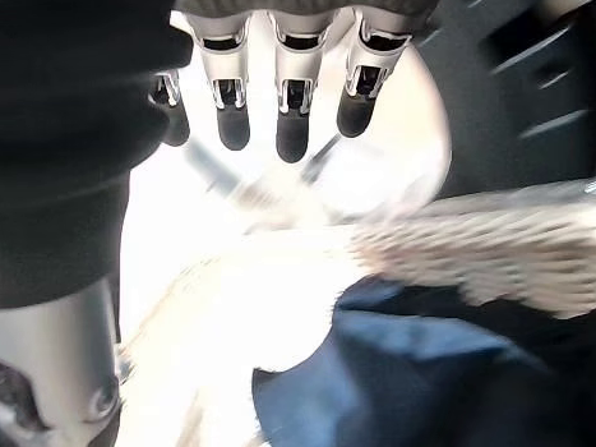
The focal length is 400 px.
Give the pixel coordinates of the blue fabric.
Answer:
[467, 401]

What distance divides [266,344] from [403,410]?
0.594 ft

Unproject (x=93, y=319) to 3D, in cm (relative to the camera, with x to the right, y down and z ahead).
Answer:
(-4.0, 1.9, 7.4)

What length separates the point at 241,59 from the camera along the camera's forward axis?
14.2cm

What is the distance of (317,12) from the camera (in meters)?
0.087

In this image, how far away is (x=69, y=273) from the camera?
6.5 centimetres

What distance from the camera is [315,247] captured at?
0.321 m

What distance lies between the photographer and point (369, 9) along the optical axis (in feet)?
0.332

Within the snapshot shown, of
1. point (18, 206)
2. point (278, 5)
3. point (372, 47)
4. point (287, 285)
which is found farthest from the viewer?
point (287, 285)

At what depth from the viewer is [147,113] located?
63 millimetres

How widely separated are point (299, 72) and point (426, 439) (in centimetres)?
14.6

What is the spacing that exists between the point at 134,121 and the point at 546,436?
6.53 inches

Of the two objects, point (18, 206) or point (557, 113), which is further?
point (557, 113)

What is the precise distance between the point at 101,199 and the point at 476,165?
9.53 inches

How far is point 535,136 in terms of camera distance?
0.235 m

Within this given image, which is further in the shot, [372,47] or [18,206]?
[372,47]

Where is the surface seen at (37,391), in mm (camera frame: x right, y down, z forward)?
(-54, 35, 75)

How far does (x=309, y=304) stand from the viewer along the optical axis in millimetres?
324
